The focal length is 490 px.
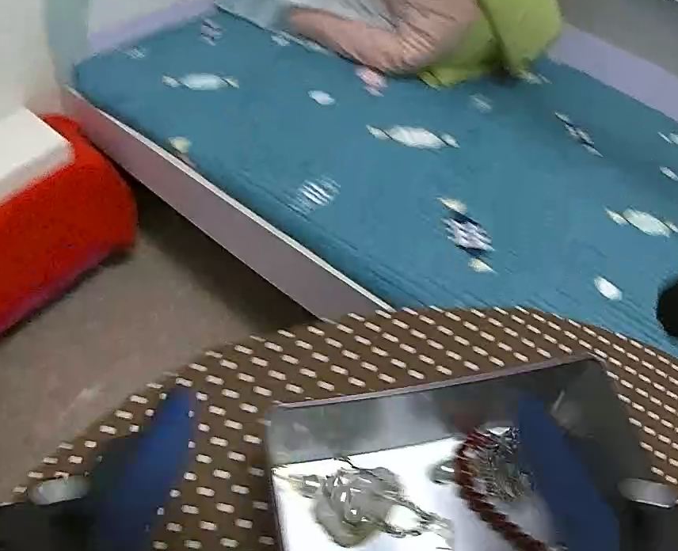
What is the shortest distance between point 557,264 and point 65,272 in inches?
41.55

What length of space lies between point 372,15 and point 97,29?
0.742 m

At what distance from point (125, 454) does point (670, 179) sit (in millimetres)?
1235

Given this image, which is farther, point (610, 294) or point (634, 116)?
point (634, 116)

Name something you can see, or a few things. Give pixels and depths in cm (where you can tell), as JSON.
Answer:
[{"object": "silver chain necklace", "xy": [500, 457]}, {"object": "red stool", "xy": [28, 237], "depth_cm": 90.5}, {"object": "blue mattress", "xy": [470, 166], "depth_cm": 89.3}, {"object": "dark red bead bracelet", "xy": [491, 511]}]

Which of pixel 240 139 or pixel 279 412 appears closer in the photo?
pixel 279 412

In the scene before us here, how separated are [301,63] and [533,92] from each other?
24.45 inches

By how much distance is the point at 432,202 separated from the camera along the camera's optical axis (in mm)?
810

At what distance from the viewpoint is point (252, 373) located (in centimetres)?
25.0

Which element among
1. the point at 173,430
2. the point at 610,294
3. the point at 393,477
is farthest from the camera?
the point at 610,294

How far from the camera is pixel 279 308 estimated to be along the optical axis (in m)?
1.154

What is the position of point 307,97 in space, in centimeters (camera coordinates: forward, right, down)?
(101.8, -7.0, -38.9)

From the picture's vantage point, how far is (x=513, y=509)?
20.4 centimetres

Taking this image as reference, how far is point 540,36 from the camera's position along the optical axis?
107.8cm

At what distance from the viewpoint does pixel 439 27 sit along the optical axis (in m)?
1.009

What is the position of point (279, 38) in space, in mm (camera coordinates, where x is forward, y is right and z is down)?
(1233, -170, -658)

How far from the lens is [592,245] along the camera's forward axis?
0.768m

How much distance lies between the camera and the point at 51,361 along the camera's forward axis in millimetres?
985
